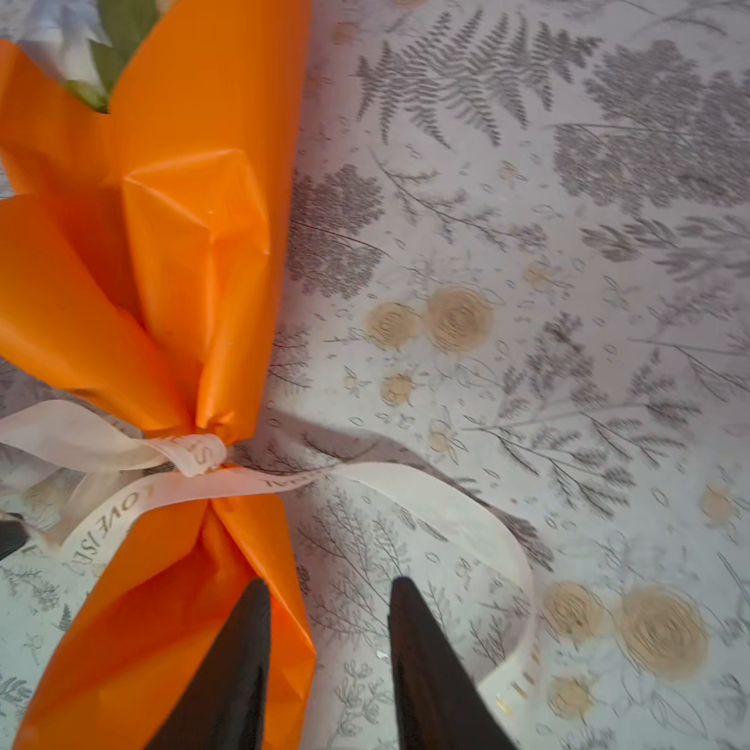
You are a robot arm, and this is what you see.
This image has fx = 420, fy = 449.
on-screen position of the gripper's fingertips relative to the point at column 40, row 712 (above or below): above
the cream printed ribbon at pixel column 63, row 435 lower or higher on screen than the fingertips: higher
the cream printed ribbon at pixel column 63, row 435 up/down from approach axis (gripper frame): down by 3 cm
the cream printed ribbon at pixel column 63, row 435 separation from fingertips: 16 cm
